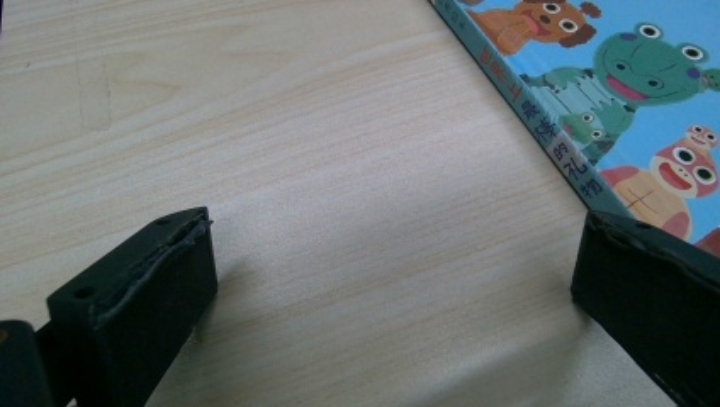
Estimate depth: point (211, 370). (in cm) Its depth is about 9 cm.
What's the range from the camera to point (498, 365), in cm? It's 9 cm away.
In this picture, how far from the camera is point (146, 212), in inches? 4 in or so.
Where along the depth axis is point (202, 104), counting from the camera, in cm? 12 cm from the camera.
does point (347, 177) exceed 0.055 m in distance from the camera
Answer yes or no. yes
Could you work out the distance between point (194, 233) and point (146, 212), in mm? My estimate is 41 mm.
